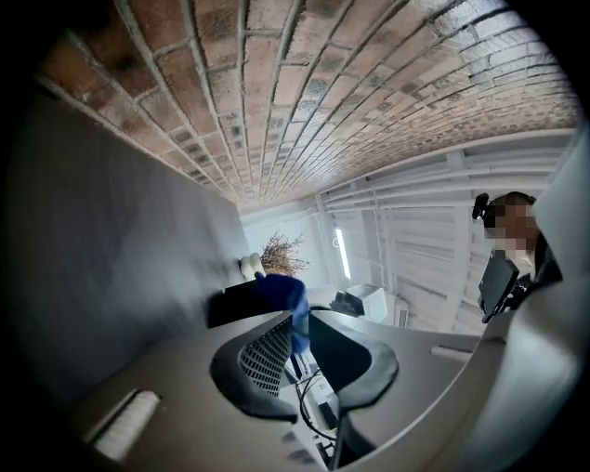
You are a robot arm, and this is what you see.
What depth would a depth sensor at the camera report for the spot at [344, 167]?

1099 millimetres

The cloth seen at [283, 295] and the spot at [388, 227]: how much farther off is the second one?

1870 millimetres

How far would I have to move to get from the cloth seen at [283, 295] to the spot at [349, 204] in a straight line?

2758 millimetres

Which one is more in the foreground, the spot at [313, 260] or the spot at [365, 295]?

the spot at [365, 295]

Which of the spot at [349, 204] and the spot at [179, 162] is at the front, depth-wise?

the spot at [179, 162]

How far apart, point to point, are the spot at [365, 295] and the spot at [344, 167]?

1150 millimetres

